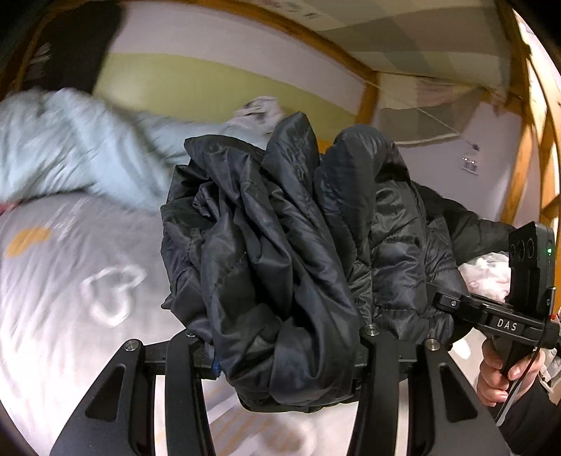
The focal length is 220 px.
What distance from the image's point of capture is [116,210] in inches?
17.84

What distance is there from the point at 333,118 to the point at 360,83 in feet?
1.105

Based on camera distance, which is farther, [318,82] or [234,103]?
[318,82]

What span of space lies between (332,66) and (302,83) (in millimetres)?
245

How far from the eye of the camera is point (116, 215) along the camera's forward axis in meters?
0.433

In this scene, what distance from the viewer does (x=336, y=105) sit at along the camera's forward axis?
107.9cm

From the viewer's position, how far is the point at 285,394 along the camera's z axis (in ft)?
0.207

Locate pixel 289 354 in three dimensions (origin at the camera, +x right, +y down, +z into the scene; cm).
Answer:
(0.4, 4.1, 6.5)

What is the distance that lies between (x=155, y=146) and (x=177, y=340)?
2.087ft

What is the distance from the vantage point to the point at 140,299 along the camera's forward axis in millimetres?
272

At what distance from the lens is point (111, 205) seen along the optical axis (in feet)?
1.518

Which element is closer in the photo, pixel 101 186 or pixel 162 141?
pixel 101 186

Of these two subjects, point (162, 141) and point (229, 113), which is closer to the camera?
point (162, 141)

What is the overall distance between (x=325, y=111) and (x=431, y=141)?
2.037ft

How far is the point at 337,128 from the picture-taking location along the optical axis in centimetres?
117.0

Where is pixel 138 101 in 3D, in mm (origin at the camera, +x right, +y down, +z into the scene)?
(-597, -562, 641)

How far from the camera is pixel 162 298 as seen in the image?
0.291 metres
